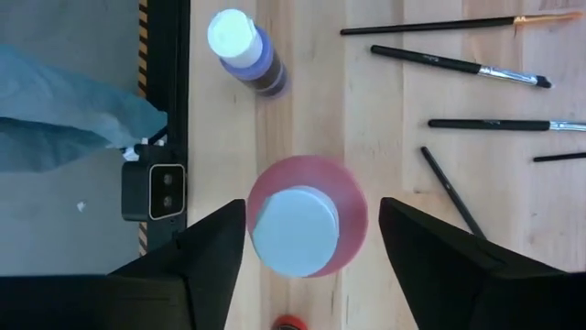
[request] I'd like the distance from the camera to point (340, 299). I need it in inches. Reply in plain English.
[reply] The image puts point (340, 299) at a depth of 9.8 inches.
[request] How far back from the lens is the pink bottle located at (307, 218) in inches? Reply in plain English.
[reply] The distance from the camera to the pink bottle located at (307, 218) is 3.5 inches.
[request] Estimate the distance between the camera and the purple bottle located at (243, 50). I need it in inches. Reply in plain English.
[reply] Along the camera's viewing axis, the purple bottle located at (243, 50) is 6.4 inches out.
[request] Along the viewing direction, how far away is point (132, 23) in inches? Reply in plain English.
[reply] From the viewpoint of this photo, point (132, 23) is 47.7 inches away.
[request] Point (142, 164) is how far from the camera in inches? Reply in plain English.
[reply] Point (142, 164) appears at a camera distance of 8.8 inches.
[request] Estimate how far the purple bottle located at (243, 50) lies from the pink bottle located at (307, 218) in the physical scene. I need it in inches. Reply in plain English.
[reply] The pink bottle located at (307, 218) and the purple bottle located at (243, 50) are 4.4 inches apart.
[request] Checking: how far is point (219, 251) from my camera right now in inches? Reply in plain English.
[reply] In this image, the depth of point (219, 251) is roughly 2.9 inches.
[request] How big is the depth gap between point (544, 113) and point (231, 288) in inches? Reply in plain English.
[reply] Point (544, 113) is farther from the camera than point (231, 288) by 5.3 inches.
